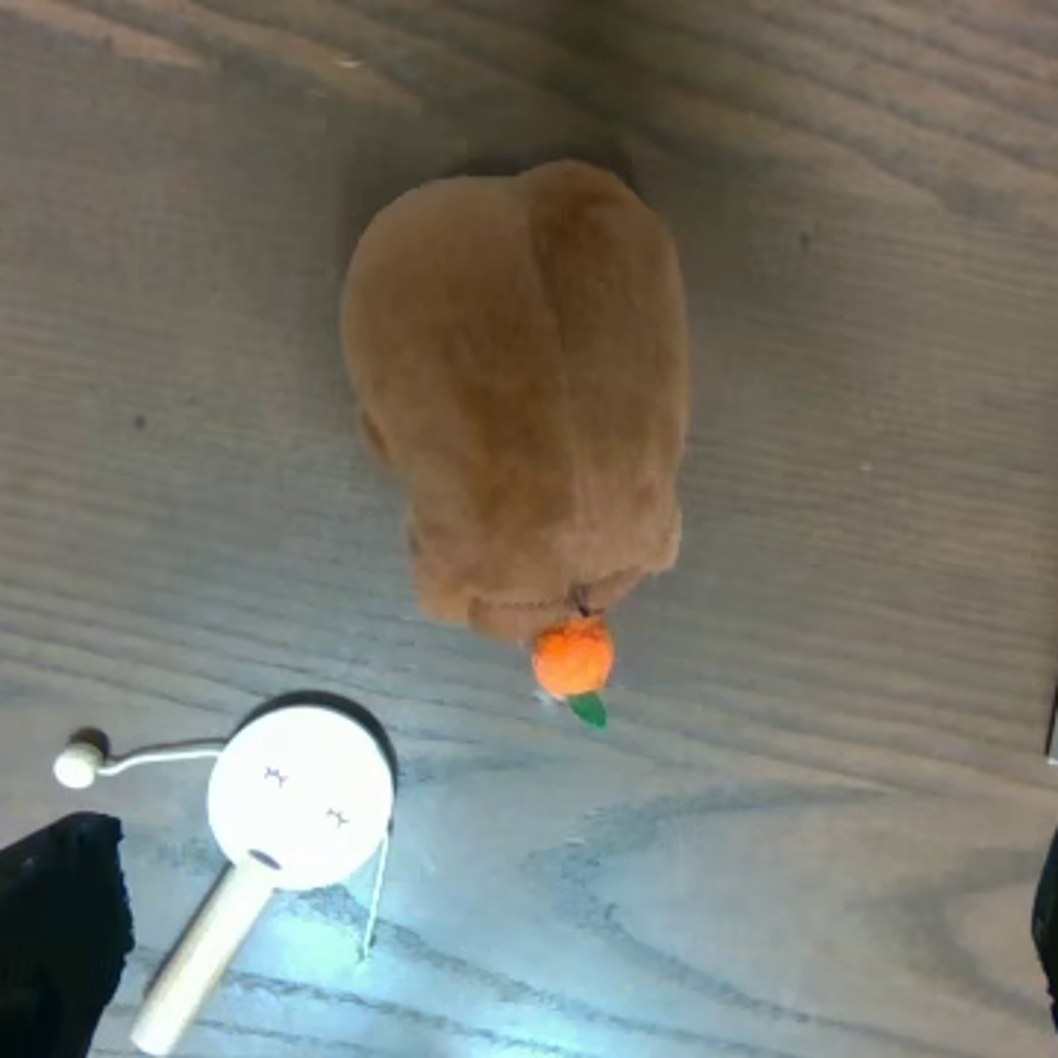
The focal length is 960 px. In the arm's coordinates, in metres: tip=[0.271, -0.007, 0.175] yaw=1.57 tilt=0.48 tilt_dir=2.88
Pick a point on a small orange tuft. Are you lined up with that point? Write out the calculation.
Small orange tuft: at (577, 645)
Spot straight below the gripper: (480, 651)
Error right in the picture ≈ 0.022 m
Error up in the picture ≈ 0.007 m
Picture right, in the arm's axes = (cos(yaw), sin(yaw)) = (cos(1.57), sin(1.57)) = (0.001, 1.000)
Picture up, in the arm's axes = (-sin(yaw), cos(yaw)) = (-1.000, 0.001)
Move = error right × picture right + error up × picture up = 0.022 × (0.001, 1.000) + 0.007 × (-1.000, 0.001) = (-0.007, 0.022) m
New position = tip + move = (0.271, -0.007) + (-0.007, 0.022) = (0.264, 0.015) m
Distance to move = √((-0.007)² + 0.022²) = 0.023 m
Lined up (within 0.02 m)? 0.023 ≥ 0.02, so no
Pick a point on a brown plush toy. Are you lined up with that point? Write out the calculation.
Brown plush toy: at (512, 312)
Spot straight below the gripper: (480, 651)
Error right in the picture ≈ 0.003 m
Error up in the picture ≈ 0.079 m
Picture right, in the arm's axes = (cos(yaw), sin(yaw)) = (cos(1.57), sin(1.57)) = (0.001, 1.000)
Picture up, in the arm's axes = (-sin(yaw), cos(yaw)) = (-1.000, 0.001)
Move = error right × picture right + error up × picture up = 0.003 × (0.001, 1.000) + 0.079 × (-1.000, 0.001) = (-0.079, 0.003) m
New position = tip + move = (0.271, -0.007) + (-0.079, 0.003) = (0.192, -0.004) m
Distance to move = √((-0.079)² + 0.003²) = 0.079 m
Lined up (within 0.02 m)? 0.079 ≥ 0.02, so no
